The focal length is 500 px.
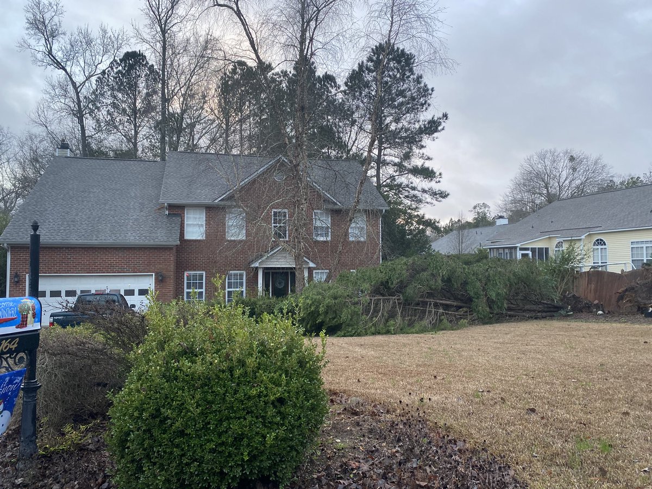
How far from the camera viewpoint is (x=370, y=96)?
20000 mm

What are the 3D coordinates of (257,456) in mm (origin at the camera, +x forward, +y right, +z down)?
(3381, -465, 1430)

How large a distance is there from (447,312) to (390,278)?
2.36 meters

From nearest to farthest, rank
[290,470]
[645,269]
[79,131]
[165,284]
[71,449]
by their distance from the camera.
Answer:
[290,470], [71,449], [645,269], [165,284], [79,131]

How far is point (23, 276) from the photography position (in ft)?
64.1

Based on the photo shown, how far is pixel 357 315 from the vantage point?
14.1m

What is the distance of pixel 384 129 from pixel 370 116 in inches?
39.9

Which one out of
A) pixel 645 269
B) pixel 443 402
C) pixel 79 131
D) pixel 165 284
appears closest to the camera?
pixel 443 402

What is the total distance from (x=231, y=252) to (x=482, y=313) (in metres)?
11.3

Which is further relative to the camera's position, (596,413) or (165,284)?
(165,284)

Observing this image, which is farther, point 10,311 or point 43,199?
point 43,199

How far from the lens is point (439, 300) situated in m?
15.6

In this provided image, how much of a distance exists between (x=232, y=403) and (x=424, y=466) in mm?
1700

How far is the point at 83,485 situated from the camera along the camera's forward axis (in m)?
4.02

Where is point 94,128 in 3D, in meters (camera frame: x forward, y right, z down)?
(33.88, -15.66, -7.86)

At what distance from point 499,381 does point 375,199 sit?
17.8m

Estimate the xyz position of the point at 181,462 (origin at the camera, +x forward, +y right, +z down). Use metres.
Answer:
(3.29, -0.95, 1.43)

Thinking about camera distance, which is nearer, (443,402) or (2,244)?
(443,402)

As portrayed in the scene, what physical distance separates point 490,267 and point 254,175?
10.1m

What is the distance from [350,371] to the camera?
792cm

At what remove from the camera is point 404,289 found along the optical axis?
14.9 metres

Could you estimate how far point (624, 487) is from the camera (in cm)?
360

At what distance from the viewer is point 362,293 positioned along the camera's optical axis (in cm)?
1458
